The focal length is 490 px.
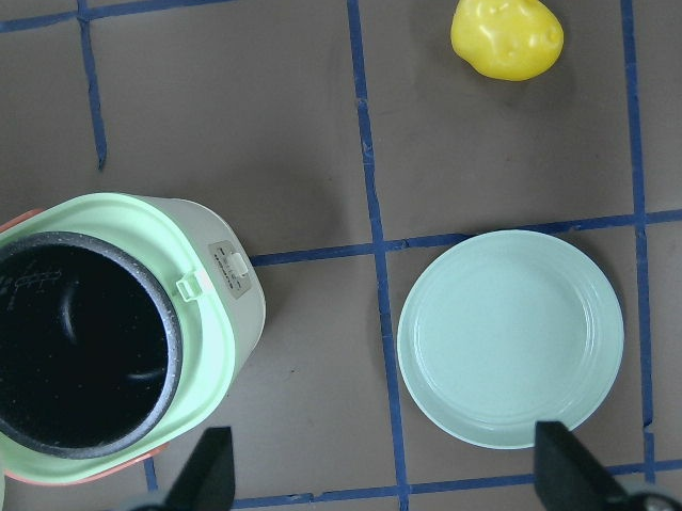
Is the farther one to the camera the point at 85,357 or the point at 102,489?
the point at 102,489

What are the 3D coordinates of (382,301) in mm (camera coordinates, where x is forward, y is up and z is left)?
(465, -43, -39)

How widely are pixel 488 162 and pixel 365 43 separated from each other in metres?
0.15

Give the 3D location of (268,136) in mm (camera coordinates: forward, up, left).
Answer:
(451, 109, 66)

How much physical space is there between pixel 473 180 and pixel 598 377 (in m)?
0.21

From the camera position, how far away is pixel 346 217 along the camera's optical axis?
0.46 metres

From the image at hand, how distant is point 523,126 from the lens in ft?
1.44

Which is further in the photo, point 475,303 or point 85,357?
point 475,303

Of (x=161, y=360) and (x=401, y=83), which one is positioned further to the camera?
(x=401, y=83)

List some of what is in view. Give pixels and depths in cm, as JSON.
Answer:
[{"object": "cooker", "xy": [117, 341], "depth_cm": 41.2}, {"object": "grey panel", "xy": [226, 270], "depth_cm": 34.7}]

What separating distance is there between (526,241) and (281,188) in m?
0.23

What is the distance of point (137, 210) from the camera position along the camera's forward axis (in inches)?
11.90

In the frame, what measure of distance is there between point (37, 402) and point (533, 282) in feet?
1.33

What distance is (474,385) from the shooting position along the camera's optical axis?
0.46 m

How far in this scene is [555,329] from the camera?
451mm

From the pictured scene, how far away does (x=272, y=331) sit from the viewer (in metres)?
0.47

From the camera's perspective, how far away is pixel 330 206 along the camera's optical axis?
1.497 ft

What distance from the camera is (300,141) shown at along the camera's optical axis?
450mm
